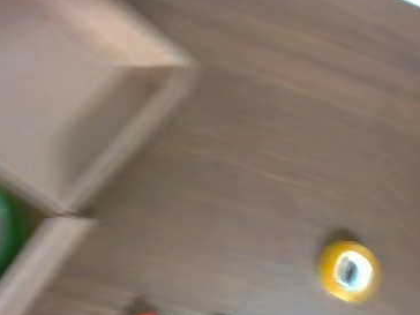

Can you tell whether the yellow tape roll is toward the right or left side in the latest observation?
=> Right.
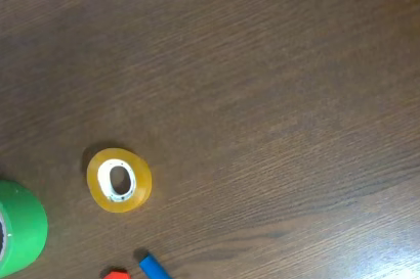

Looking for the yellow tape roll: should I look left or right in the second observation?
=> Left.
